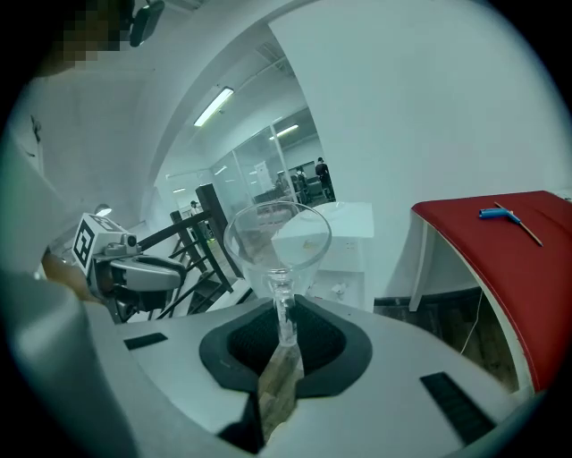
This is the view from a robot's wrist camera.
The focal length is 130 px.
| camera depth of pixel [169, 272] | 13.2 centimetres |
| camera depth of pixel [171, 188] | 245.9 centimetres |
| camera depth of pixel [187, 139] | 237.9 centimetres |
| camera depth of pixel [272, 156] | 258.4 centimetres |
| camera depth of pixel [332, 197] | 423.6 centimetres |
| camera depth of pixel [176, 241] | 184.5 centimetres |
